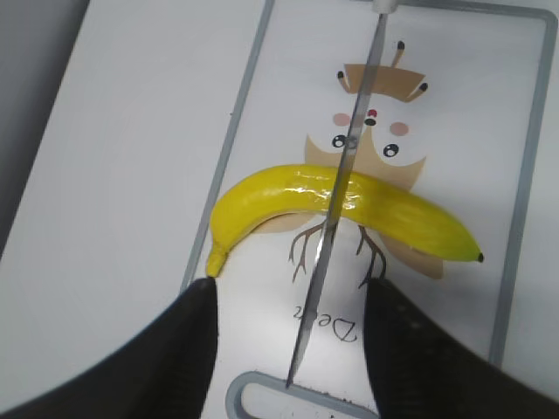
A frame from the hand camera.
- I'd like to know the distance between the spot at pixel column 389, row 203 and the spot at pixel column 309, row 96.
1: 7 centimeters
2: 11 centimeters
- 2
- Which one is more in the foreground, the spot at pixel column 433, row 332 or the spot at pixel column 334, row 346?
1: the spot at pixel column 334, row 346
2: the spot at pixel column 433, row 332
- 2
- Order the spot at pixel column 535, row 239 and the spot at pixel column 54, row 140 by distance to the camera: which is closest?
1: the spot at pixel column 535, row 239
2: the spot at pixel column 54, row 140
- 1
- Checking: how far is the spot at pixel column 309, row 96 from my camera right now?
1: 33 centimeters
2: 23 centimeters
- 1
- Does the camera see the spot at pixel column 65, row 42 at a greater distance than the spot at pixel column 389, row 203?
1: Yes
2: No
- 1
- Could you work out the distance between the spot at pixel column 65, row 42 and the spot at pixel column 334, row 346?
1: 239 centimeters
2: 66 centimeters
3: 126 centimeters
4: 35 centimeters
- 4
